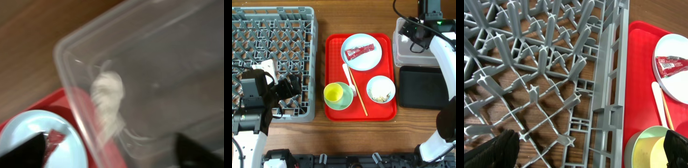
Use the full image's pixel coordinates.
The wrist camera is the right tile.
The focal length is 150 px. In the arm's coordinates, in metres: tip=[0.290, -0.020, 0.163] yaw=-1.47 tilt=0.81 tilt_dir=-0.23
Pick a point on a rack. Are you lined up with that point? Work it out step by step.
Rack: pixel (536, 70)
Going straight down, the gripper lands at: (561, 133)
Error right in the picture ≈ -0.045 m
Error up in the picture ≈ 0.102 m
Picture right, in the arm's axes = (cos(yaw), sin(yaw)) = (cos(-1.47), sin(-1.47)) = (0.101, -0.995)
Picture up, in the arm's axes = (-sin(yaw), cos(yaw)) = (0.995, 0.101)
Move = error right * picture right + error up * picture up = -0.045 * (0.101, -0.995) + 0.102 * (0.995, 0.101) = (0.097, 0.055) m
Goal = tip + move = (0.290, -0.020) + (0.097, 0.055) = (0.387, 0.035) m
Length of the move = sqrt(0.097^2 + 0.055^2) = 0.112 m
Lined up (within 0.02 m)? 0.112 >= 0.02, so no
